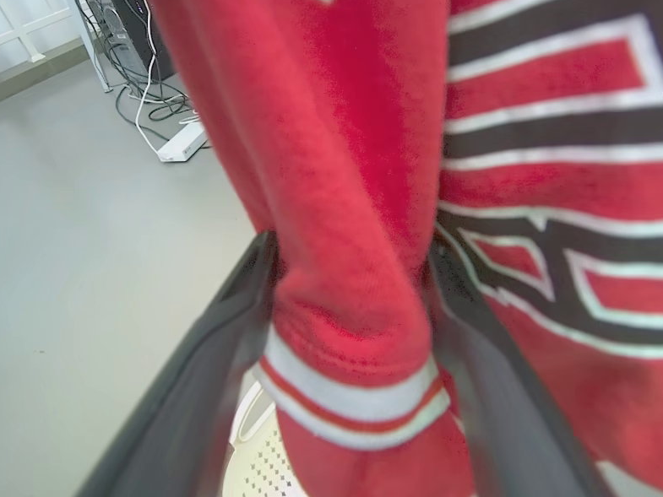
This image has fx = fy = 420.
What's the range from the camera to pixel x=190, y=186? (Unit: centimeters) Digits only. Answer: 108.3
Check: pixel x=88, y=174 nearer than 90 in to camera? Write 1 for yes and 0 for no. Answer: 1
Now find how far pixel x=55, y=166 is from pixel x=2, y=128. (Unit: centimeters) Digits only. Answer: 68.4
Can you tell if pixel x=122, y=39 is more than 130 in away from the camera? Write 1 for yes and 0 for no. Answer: 0
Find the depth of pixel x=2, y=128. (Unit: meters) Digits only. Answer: 1.747
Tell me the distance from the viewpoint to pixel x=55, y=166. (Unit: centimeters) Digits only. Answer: 135.3
